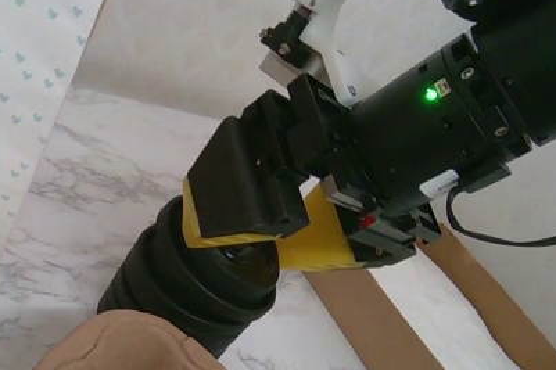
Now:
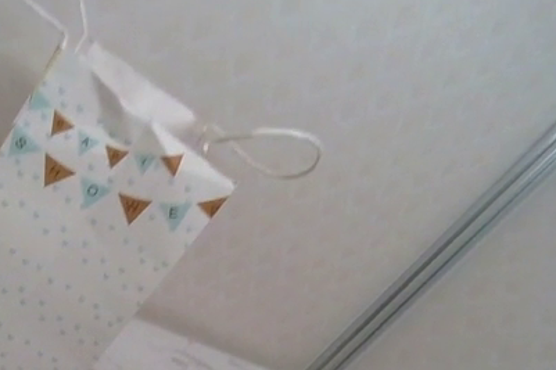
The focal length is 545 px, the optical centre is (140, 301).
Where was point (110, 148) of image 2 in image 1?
out of view
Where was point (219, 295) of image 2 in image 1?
[256, 59]
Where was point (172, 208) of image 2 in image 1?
out of view
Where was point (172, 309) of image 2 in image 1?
[199, 87]
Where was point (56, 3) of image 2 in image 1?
out of view
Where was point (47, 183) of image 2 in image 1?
out of view
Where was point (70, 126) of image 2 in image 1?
out of view
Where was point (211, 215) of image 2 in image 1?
out of view
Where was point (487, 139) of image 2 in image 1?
out of view
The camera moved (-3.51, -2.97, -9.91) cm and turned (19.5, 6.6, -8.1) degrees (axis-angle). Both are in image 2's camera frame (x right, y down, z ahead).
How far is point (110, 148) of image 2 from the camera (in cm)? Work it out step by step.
Same point in image 1: out of view, so can't triangulate
Estimated depth ≈ 27.8 cm
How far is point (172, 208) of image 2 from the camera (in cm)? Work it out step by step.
Same point in image 1: out of view, so can't triangulate
Estimated depth ≈ 28.6 cm
